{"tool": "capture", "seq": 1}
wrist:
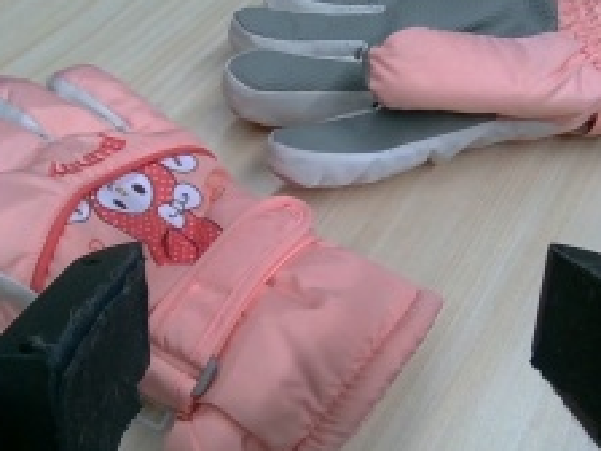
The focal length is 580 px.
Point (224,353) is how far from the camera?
approx. 160 mm
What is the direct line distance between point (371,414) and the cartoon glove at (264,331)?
approx. 65 mm
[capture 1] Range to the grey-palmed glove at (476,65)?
approx. 225 mm
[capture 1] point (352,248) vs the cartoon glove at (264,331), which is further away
point (352,248)
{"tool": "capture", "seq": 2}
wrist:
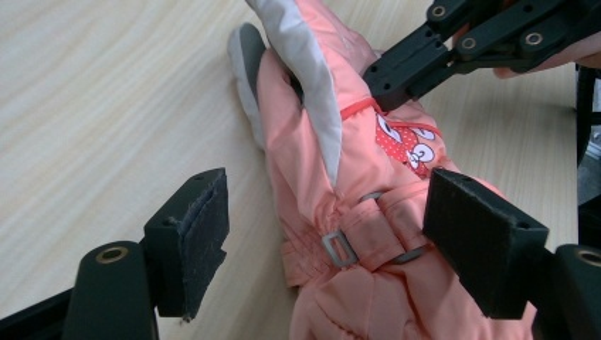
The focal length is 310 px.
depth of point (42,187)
approx. 159 mm
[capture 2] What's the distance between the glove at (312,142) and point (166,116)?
approx. 109 mm
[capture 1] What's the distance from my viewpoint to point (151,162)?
approx. 203 mm
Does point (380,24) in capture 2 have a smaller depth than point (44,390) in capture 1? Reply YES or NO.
NO
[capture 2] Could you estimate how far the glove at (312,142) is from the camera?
approx. 132 mm
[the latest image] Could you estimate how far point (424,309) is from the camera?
approx. 91 mm
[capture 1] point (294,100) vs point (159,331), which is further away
point (294,100)
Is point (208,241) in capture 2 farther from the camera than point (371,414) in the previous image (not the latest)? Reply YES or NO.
NO
